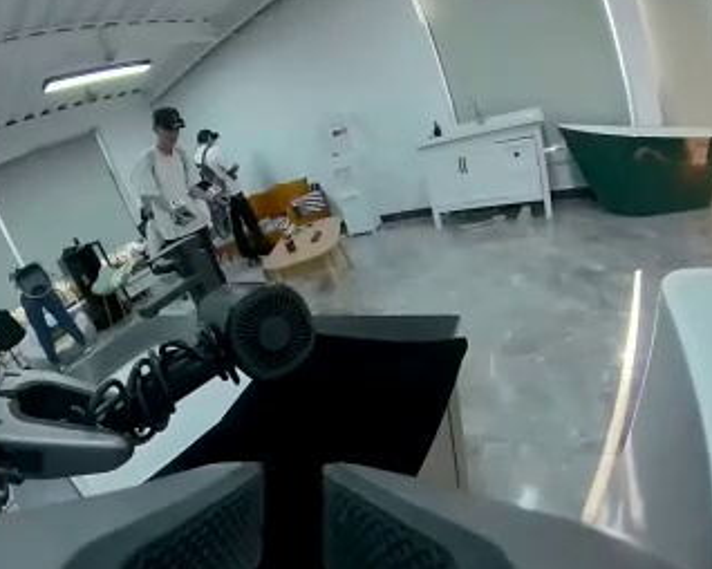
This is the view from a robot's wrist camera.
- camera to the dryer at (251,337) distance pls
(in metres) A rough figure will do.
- around 0.22 m
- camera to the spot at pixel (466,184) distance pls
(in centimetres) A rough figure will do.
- around 280 cm
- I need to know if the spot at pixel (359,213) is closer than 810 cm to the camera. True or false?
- true
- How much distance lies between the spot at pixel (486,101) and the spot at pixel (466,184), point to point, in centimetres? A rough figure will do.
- around 87 cm
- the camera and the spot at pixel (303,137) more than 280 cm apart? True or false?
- true
